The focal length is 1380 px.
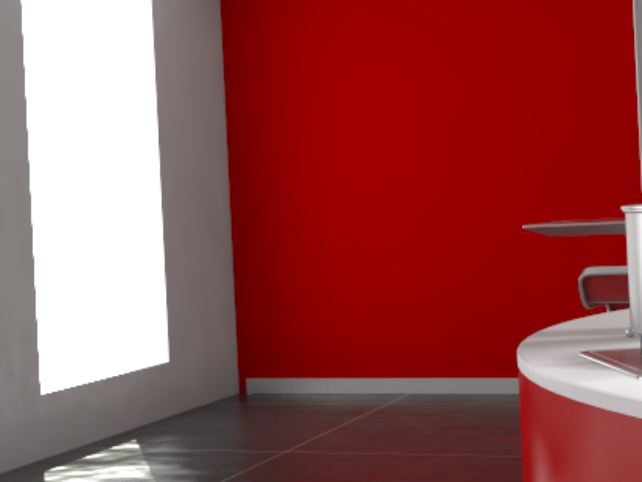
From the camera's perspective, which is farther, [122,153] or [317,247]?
[317,247]

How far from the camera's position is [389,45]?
809 cm

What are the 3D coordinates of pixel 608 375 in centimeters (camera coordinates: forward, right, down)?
(167, 35, 16)

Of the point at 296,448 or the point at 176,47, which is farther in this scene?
the point at 176,47

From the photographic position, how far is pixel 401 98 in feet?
26.5

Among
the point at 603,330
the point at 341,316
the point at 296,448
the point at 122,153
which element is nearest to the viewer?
the point at 603,330

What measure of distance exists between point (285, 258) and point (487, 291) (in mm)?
1268

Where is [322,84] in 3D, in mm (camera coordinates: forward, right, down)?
(8252, 9, -938)

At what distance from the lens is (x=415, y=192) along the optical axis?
26.5 ft

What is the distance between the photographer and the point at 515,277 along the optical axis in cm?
787

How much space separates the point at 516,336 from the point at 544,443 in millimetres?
6204

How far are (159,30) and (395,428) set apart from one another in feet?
8.56

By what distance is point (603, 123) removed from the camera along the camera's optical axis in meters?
7.66

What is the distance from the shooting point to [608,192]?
767cm

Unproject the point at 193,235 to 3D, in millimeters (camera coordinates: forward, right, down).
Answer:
(8021, -742, -32)

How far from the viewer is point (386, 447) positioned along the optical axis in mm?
6349

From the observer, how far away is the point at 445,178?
7998 millimetres

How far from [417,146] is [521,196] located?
2.24 feet

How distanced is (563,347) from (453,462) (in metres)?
3.96

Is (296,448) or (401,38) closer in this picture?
(296,448)

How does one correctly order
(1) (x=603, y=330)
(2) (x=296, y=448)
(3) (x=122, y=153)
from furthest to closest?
(3) (x=122, y=153)
(2) (x=296, y=448)
(1) (x=603, y=330)

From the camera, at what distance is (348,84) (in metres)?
8.20

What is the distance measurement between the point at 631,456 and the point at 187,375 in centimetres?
652
